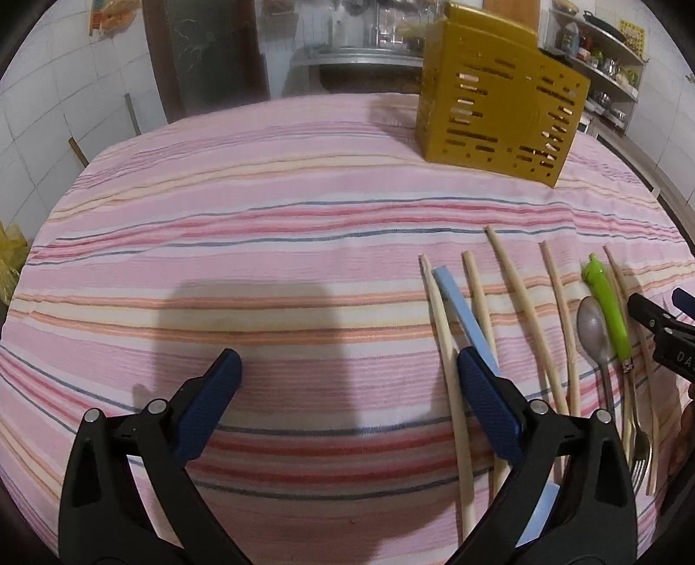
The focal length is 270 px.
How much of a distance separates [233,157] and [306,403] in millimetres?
220

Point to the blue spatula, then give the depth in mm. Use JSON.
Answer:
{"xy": [467, 315], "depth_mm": 122}

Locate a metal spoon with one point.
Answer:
[592,327]

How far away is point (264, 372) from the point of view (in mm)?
110

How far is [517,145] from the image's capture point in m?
0.189

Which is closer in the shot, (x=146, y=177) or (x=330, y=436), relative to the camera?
(x=330, y=436)

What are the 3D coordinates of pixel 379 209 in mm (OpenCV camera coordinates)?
(21, -44, 172)

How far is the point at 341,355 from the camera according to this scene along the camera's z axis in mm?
116

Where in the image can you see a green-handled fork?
[607,304]

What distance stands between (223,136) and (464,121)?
0.251 metres

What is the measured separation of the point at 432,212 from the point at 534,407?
137mm

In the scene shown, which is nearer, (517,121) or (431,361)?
(431,361)

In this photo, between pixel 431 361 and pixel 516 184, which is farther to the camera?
pixel 516 184

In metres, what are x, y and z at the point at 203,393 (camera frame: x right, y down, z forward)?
(-0.049, 0.040, 0.076)

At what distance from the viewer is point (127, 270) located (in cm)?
14.1

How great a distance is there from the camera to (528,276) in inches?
5.48

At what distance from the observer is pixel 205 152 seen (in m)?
0.230

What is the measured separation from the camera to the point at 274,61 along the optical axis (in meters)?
1.033

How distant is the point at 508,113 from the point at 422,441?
24.4cm

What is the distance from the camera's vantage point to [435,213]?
170 millimetres
